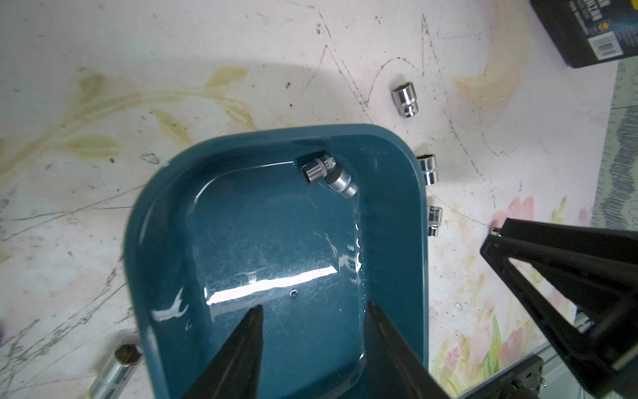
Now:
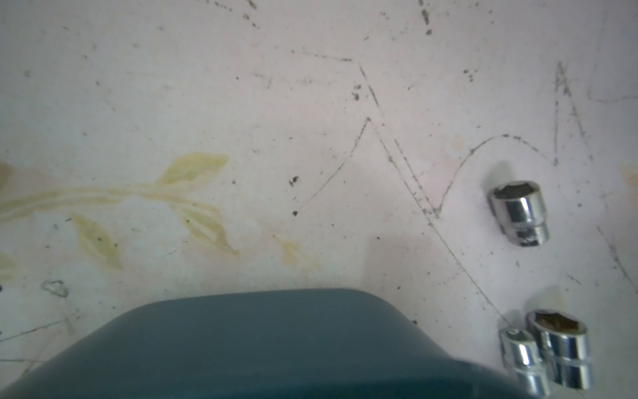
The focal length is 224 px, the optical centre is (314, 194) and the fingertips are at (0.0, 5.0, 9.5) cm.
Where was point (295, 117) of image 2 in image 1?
[284, 44]
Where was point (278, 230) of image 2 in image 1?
[283, 116]
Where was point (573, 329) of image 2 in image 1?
[429, 156]
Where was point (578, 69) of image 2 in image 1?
[432, 18]
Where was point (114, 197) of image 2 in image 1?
[179, 96]
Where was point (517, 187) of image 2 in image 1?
[403, 85]
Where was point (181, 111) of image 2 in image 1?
[215, 38]
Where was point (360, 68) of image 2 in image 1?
[319, 13]
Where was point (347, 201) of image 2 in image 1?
[319, 97]
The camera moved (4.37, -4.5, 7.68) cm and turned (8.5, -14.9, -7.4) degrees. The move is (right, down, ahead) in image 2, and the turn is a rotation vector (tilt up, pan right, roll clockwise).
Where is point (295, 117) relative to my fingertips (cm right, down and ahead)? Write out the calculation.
Same point in image 1: (284, 44)
Lens distortion: small
Without the rotation = (284, 44) rotated by (-8.5, 14.9, 7.4) degrees = (359, 88)
Disparity in x = 359 - 295 = 64 px
Pixels from centre = 359 - 314 = 45 px
Depth = (focal length * move right - pixels from centre * move ahead) / disparity = (224 * 4.37 - 45 * 7.68) / 64 = (978.88 - 345.6) / 64 = 633.28 / 64 = 9.9 cm
Right of the camera ~ -0.9 cm
Down from the camera ~ -3.2 cm
From the fingertips = (right, down, depth) - fingertips = (-0.9, -3.2, 9.9) - (0.0, 5.0, 9.5) = (-0.9, -8.2, 0.4) cm
Would the fingertips close on that exact spot? no
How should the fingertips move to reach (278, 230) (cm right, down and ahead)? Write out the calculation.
Same point in image 1: (283, 116)
Lens distortion: small, but non-square pixels can throw off triangulation
Depth by eye ~ 10.2 cm
Right of the camera = (x - centre x) * depth / focal length = (278 - 314) * 10.2 / 224 = -1.6 cm
Down from the camera = (y - centre y) * depth / focal length = (230 - 194) * 10.2 / 224 = 1.6 cm
From the fingertips = (right, down, depth) - fingertips = (-1.6, 1.6, 10.2) - (0.0, 5.0, 9.5) = (-1.6, -3.4, 0.7) cm
Would the fingertips close on that exact spot? no
